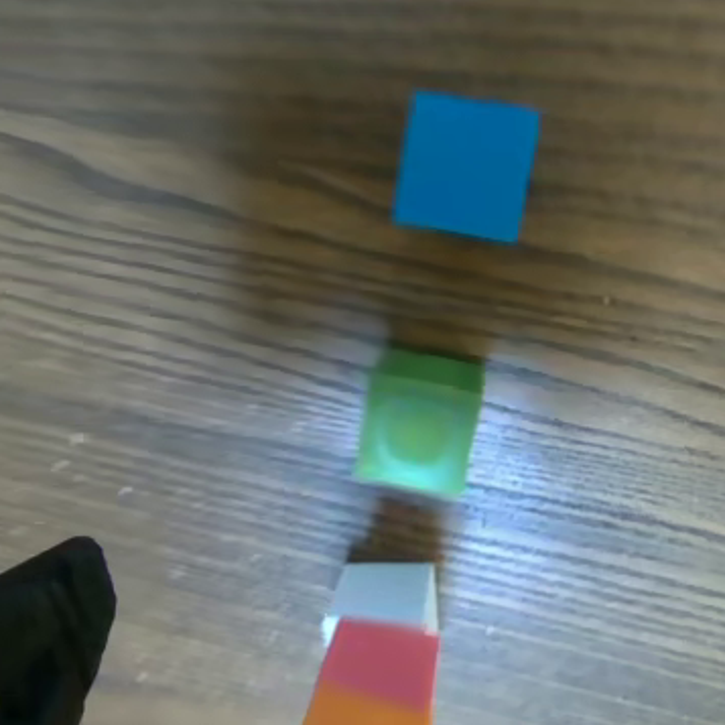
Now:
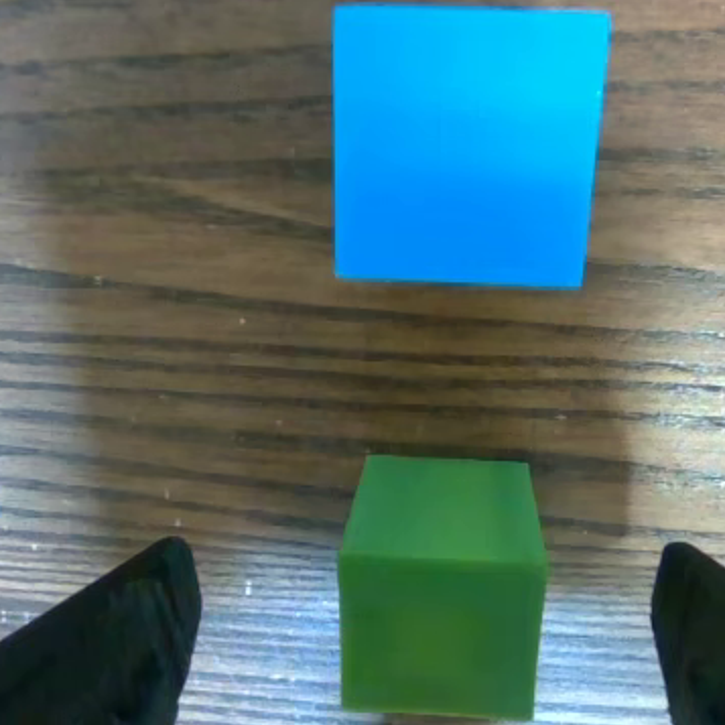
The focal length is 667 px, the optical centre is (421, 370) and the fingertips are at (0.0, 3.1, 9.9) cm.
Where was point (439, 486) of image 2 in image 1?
[428, 363]
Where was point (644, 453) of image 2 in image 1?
[555, 370]
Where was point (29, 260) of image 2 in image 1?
[211, 200]
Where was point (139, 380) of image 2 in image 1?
[259, 280]
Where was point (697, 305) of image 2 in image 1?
[593, 280]
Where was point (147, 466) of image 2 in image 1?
[253, 338]
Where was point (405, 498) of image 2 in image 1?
[408, 364]
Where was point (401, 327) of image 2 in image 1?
[419, 269]
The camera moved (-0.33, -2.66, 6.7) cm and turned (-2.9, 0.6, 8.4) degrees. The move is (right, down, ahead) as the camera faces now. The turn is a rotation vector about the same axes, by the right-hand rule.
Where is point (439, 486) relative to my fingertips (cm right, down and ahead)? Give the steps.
Match in image 1: (428, 363)
Lens distortion: small
Without the rotation = (428, 363) rotated by (2.9, -0.6, -8.4) degrees = (417, 329)
Parallax in y = 329 - 486 = -157 px
Pixels from centre = 329 - 370 = -41 px
Depth = (focal length · move down - pixels from centre · move ahead) / parallax = (667 · (-2.66) - (-41) · 6.7) / (-157) = (-1774.22 - (-274.7)) / (-157) = -1499.52 / (-157) = 9.6 cm
Right of the camera = (x - centre x) · depth / focal length = (439 - 421) · 9.6 / 667 = 0.3 cm
Down from the camera = (y - centre y) · depth / focal length = (486 - 370) · 9.6 / 667 = 1.7 cm
From the fingertips = (right, down, depth) - fingertips = (0.3, 1.7, 9.6) - (0.0, 3.1, 9.9) = (0.3, -1.4, -0.3) cm
Would closing now pinch that exact spot? maybe
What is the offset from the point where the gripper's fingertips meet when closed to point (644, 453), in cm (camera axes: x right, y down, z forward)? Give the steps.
Match in image 1: (555, 370)
Lens distortion: small
Without the rotation = (555, 370) rotated by (2.9, -0.6, -8.4) degrees = (544, 317)
Parallax in y = 317 - 453 = -136 px
Pixels from centre = 317 - 370 = -53 px
Depth = (focal length · move down - pixels from centre · move ahead) / parallax = (667 · (-2.66) - (-53) · 6.7) / (-136) = (-1774.22 - (-355.1)) / (-136) = -1419.12 / (-136) = 10.4 cm
Right of the camera = (x - centre x) · depth / focal length = (644 - 421) · 10.4 / 667 = 3.5 cm
Down from the camera = (y - centre y) · depth / focal length = (453 - 370) · 10.4 / 667 = 1.3 cm
From the fingertips = (right, down, depth) - fingertips = (3.5, 1.3, 10.4) - (0.0, 3.1, 9.9) = (3.5, -1.8, 0.5) cm
Would closing now pinch that exact spot? maybe
